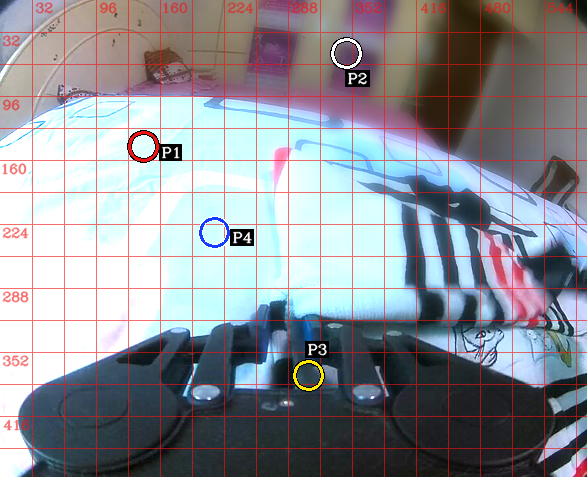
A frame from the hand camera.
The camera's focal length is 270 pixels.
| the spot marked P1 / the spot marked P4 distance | 17 cm |
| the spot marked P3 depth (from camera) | 12 cm |
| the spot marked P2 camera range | 178 cm |
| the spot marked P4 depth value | 19 cm |
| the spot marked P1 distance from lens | 26 cm |
